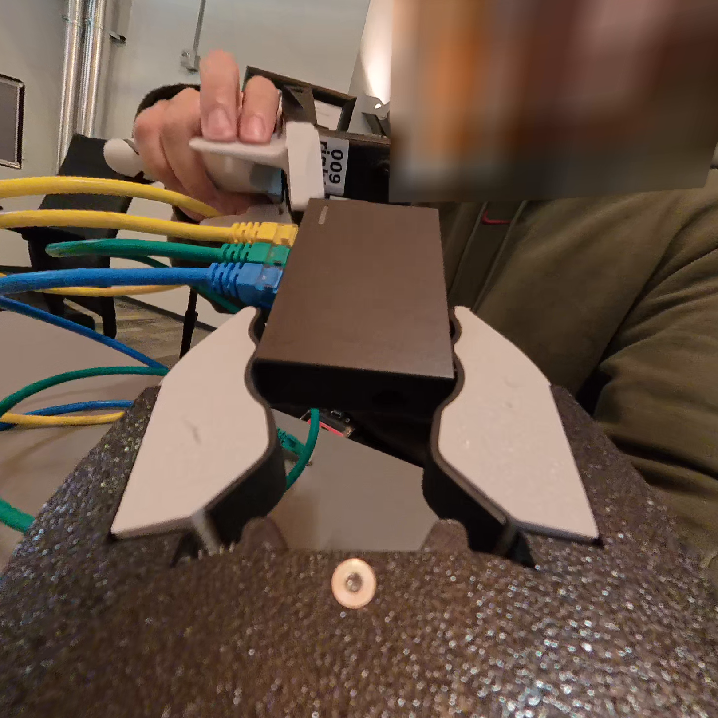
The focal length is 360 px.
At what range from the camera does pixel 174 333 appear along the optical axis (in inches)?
108.62

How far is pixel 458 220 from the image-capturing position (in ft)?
1.363

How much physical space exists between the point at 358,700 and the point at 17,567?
0.054 metres

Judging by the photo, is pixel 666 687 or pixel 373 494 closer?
pixel 666 687

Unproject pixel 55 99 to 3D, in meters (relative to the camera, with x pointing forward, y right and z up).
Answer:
(2.963, -2.659, 2.278)

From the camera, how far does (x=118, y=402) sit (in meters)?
0.302

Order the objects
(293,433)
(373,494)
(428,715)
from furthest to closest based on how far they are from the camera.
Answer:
(293,433)
(373,494)
(428,715)

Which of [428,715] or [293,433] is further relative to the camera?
[293,433]

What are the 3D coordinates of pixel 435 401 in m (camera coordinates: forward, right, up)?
(0.099, 0.021, -0.011)

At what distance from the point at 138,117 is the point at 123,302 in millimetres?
3682

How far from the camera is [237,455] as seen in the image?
0.072 m

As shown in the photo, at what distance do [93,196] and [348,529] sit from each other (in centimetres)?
136.5

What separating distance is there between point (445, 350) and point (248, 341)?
5.6cm

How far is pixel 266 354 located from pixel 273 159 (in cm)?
10.7

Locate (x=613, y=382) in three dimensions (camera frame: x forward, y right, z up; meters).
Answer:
(0.300, 0.211, -0.018)

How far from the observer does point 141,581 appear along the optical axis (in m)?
0.054

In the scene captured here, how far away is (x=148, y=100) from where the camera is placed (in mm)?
219

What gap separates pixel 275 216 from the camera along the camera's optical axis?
197 millimetres

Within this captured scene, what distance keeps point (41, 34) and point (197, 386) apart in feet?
14.960

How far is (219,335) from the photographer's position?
4.15 inches

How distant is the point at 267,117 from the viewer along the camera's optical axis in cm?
16.7

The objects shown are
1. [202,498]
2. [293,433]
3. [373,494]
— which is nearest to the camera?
[202,498]
